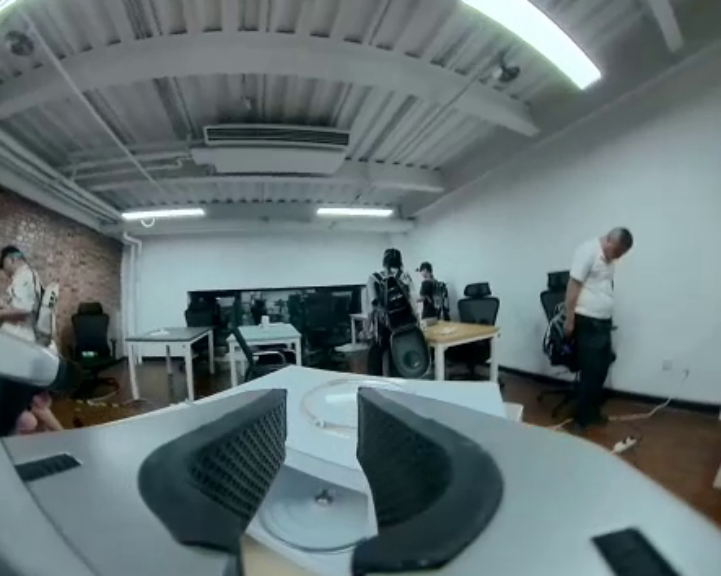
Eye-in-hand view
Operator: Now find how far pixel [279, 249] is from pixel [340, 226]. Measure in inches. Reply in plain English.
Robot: The distance separating pixel [340, 226] and pixel [279, 249] is roughly 46.9 in.
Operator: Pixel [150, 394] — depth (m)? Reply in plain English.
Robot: Seen from the camera, pixel [150, 394] lies at a depth of 2.221 m.
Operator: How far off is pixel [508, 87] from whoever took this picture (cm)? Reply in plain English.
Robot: Along the camera's viewing axis, pixel [508, 87] is 177.9 cm out.
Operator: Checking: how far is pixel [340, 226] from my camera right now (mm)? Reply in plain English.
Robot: The camera sees pixel [340, 226] at a depth of 4111 mm.
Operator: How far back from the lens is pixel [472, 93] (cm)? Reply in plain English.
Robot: In this image, the depth of pixel [472, 93] is roughly 170.3 cm.
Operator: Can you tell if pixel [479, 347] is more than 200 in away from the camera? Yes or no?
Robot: no
